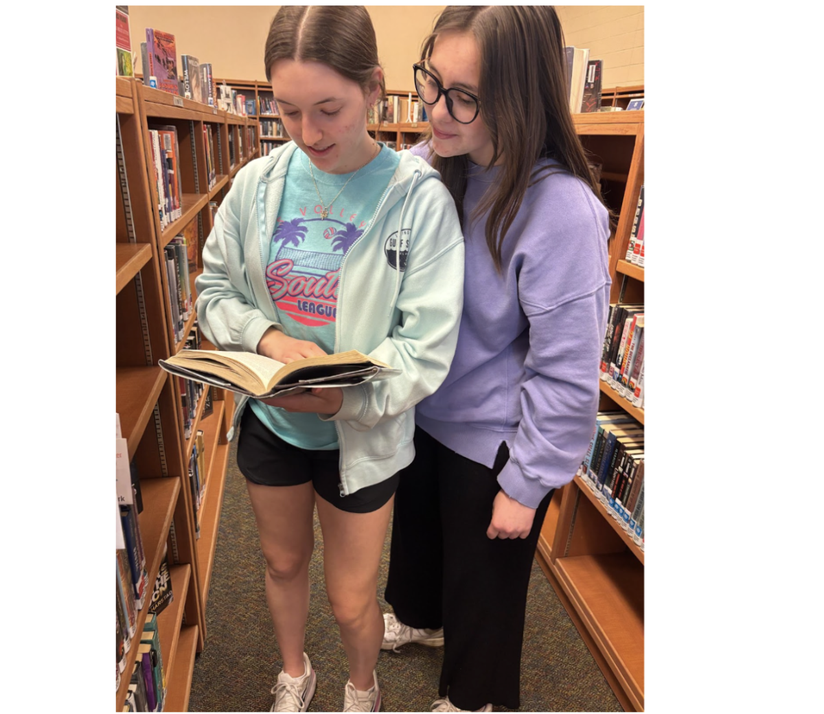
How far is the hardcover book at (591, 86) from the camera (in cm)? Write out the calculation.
Edges: (597, 60), (590, 112)
True span ≈ 20.2 cm
Span in pixels = √((597 - 590)² + (112 - 60)²) = 52 px
Focal length ≈ 580 px
Depth = focal length × true span / span in pixels = 580 × 20.2 / 52 = 225.3 cm
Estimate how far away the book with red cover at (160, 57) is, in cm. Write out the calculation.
Edges: (162, 31), (162, 90)
True span ≈ 22.3 cm
Span in pixels = 90 - 31 = 59 px
Depth = focal length × true span / span in pixels = 580 × 22.3 / 59 = 219.2 cm
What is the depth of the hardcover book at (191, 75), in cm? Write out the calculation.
Edges: (191, 56), (193, 100)
True span ≈ 24.8 cm
Span in pixels = √((193 - 191)² + (100 - 56)²) = 44 px
Depth = focal length × true span / span in pixels = 580 × 24.8 / 44 = 326.9 cm
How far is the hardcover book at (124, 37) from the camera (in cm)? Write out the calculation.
Edges: (122, 5), (125, 76)
True span ≈ 15.8 cm
Span in pixels = √((125 - 122)² + (76 - 5)²) = 71 px
Depth = focal length × true span / span in pixels = 580 × 15.8 / 71 = 129.1 cm
